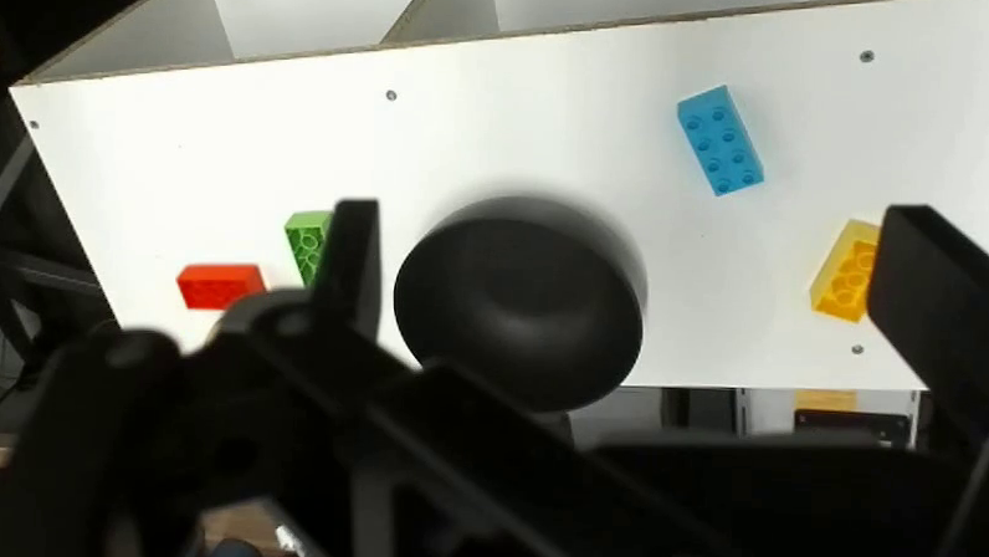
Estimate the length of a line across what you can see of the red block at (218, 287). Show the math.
True span ≈ 7.3 cm
Edges: (179, 287), (265, 287)
Span in the image = 265 - 179 = 86 px
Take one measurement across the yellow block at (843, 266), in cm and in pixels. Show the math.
True span ≈ 6.4 cm
Edges: (835, 316), (852, 220)
Span in the image = sqrt((852 - 835)^2 + (316 - 220)^2) = 97 px
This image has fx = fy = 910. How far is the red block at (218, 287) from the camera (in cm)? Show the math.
Depth = focal length * true span / span in the image = 910 * 7.3 / 86 = 77.2 cm
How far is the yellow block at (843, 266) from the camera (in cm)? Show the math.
Depth = focal length * true span / span in the image = 910 * 6.4 / 97 = 60.0 cm
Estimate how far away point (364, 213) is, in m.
0.148
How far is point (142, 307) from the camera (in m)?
0.802
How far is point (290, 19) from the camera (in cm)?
92.2
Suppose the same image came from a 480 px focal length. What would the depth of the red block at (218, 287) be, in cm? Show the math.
Depth = focal length * true span / span in the image = 480 * 7.3 / 86 = 40.7 cm
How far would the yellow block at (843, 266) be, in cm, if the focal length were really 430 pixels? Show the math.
Depth = focal length * true span / span in the image = 430 * 6.4 / 97 = 28.4 cm
